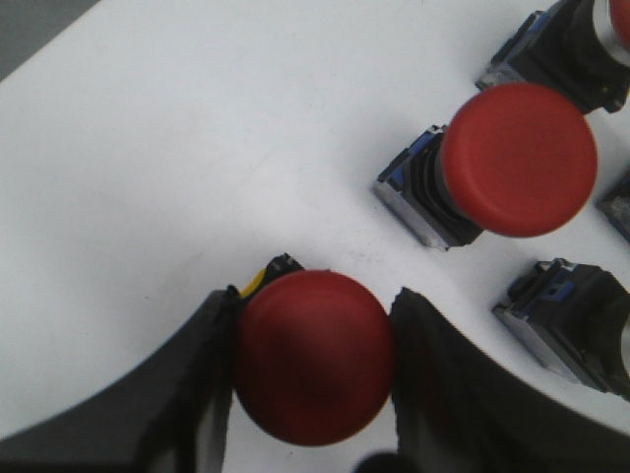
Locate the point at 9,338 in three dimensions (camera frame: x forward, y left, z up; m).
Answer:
(0.168, 0.106, -0.043)

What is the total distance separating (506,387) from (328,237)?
11.0 cm

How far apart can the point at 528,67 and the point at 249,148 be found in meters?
0.10

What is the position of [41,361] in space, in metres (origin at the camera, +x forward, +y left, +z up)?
(0.169, 0.095, -0.051)

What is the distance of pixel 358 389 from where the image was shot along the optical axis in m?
0.11

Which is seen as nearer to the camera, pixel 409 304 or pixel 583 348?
pixel 409 304

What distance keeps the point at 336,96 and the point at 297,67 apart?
18 millimetres

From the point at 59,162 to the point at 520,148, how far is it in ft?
0.50

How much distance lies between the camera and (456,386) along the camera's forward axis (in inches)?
3.22

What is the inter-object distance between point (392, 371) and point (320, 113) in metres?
0.11

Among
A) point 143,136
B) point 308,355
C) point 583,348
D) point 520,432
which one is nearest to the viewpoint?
point 520,432

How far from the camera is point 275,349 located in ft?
0.35

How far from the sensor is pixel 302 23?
0.19 m

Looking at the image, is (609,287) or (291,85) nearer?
(609,287)

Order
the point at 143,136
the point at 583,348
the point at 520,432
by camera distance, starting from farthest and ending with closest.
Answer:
the point at 143,136, the point at 583,348, the point at 520,432

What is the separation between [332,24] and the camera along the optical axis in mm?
191

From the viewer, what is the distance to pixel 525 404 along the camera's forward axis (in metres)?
0.07

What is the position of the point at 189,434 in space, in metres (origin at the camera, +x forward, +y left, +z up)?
(0.076, 0.020, -0.034)

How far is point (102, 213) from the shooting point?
6.89 inches

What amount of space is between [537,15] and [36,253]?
0.20 m

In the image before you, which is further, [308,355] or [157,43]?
[157,43]

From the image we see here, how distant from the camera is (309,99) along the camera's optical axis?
18.8 centimetres

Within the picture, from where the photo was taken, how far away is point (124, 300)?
17.4 cm
